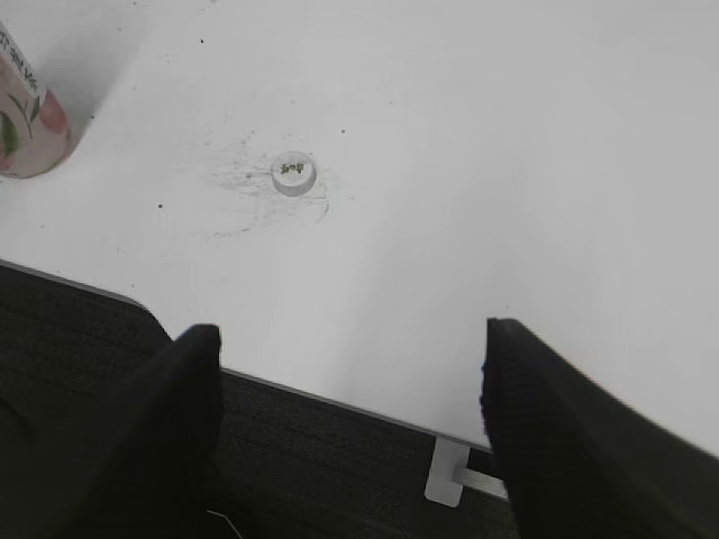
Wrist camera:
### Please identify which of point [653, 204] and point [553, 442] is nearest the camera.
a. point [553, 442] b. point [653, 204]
a

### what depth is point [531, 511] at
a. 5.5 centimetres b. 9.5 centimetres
b

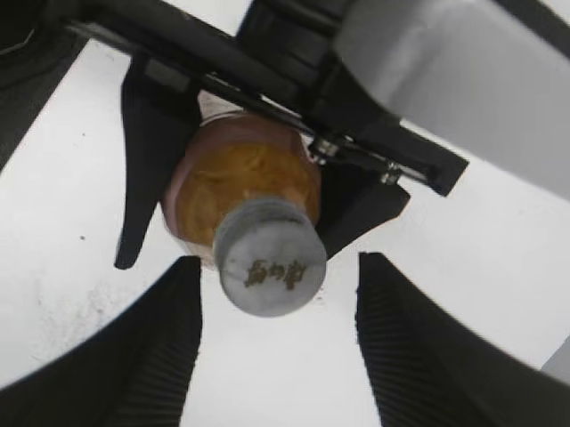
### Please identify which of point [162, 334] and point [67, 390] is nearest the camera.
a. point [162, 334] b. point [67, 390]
b

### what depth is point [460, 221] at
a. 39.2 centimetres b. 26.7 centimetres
a

